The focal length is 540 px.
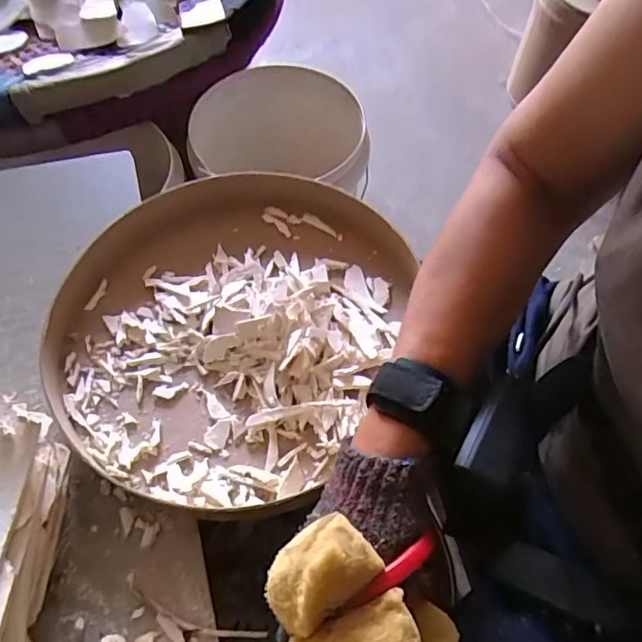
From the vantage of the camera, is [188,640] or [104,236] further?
[104,236]

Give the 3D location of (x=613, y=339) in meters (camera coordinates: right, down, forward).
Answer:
(0.138, 0.009, 0.257)

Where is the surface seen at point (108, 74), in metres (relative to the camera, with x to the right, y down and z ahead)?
(-0.312, -0.363, 0.801)

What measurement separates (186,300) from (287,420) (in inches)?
5.58

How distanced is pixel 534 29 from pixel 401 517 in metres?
1.131

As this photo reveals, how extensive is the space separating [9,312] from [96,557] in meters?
0.232

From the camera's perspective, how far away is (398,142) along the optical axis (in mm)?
1278

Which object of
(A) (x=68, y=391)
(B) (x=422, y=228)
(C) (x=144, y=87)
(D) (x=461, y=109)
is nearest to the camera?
(A) (x=68, y=391)

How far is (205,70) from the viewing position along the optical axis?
0.835 m

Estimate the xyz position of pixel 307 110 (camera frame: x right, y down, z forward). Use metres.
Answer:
(-0.025, -0.397, 1.025)

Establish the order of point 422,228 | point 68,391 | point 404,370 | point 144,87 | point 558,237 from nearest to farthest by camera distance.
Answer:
point 404,370, point 558,237, point 68,391, point 144,87, point 422,228

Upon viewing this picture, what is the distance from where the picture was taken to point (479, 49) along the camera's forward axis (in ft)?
4.783

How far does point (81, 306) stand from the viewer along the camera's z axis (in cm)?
47.7

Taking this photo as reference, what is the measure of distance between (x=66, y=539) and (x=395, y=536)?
248mm

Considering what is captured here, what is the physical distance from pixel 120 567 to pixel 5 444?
0.397ft

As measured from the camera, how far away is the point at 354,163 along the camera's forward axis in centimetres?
81.6

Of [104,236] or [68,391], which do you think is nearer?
[68,391]

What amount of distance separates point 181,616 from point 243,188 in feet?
1.167

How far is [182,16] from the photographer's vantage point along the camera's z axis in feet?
2.965

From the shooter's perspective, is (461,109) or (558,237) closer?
(558,237)

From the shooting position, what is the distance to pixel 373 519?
282mm

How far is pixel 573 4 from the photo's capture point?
3.439 feet

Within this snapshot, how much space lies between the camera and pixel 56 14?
34.09 inches
